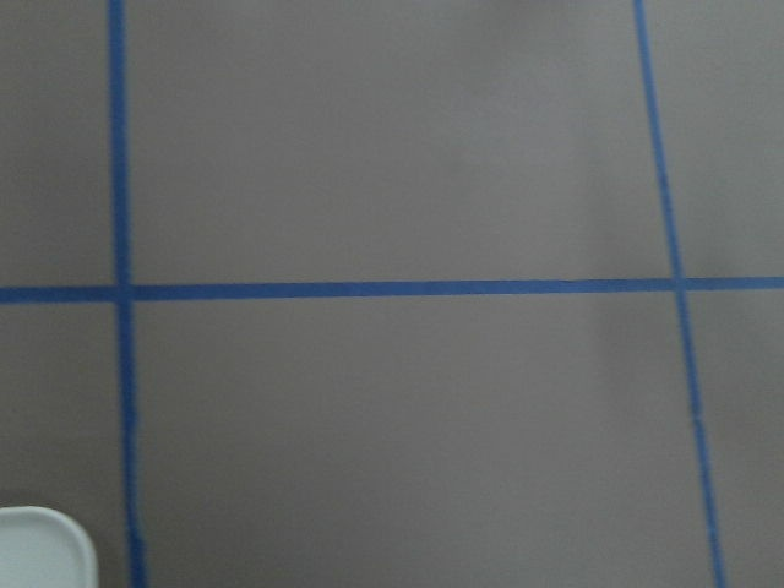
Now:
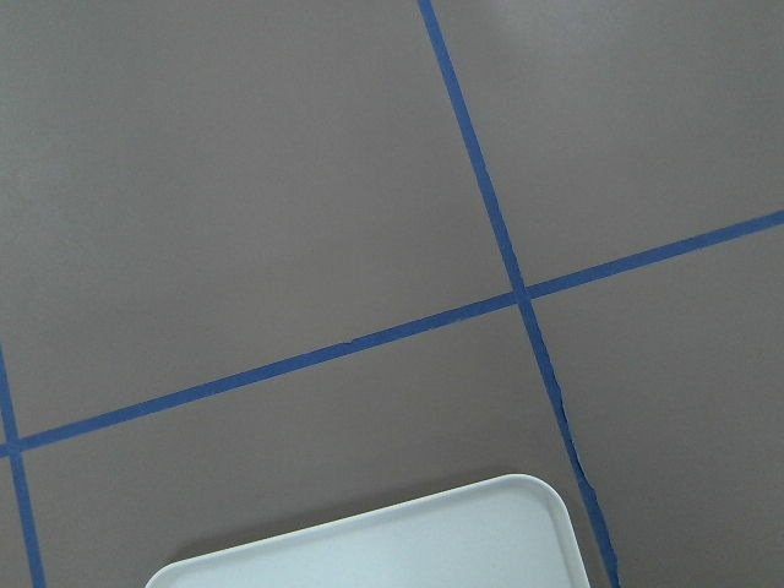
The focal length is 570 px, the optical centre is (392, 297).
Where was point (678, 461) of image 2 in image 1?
[250, 520]
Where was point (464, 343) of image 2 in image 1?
[29, 336]
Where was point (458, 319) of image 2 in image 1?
[31, 304]
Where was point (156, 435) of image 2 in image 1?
out of view
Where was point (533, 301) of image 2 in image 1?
[134, 304]
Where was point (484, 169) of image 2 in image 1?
[122, 132]
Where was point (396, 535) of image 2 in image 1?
out of view
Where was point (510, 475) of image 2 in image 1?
[36, 508]
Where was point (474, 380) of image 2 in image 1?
[28, 384]
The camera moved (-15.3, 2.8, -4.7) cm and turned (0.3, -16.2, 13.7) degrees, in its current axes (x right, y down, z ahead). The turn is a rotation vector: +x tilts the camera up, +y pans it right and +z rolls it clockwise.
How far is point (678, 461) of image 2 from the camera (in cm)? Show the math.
In image 1: (250, 520)
Lens distortion: small
Corrected for the turn = (250, 520) rotated by (-0.3, 16.2, -13.7) degrees = (468, 528)
Shift in x = 468 − 678 = -210 px
Pixels from centre = 468 − 392 = 76 px
Depth = (focal length × move right − pixels from centre × move ahead) ÷ shift = (570 × (-15.3) − 76 × (-4.7)) ÷ (-210) = (-8721 − (-357.2)) ÷ (-210) = -8363.8 ÷ (-210) = 39.8 cm
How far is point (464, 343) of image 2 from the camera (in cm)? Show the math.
In image 1: (29, 336)
Lens distortion: small
Corrected for the turn = (29, 336) rotated by (-0.3, 16.2, -13.7) degrees = (241, 391)
Shift in x = 241 − 464 = -223 px
Pixels from centre = 241 − 392 = -151 px
Depth = (focal length × move right − pixels from centre × move ahead) ÷ shift = (570 × (-15.3) − (-151) × (-4.7)) ÷ (-223) = (-8721 − 709.7) ÷ (-223) = -9430.7 ÷ (-223) = 42.3 cm
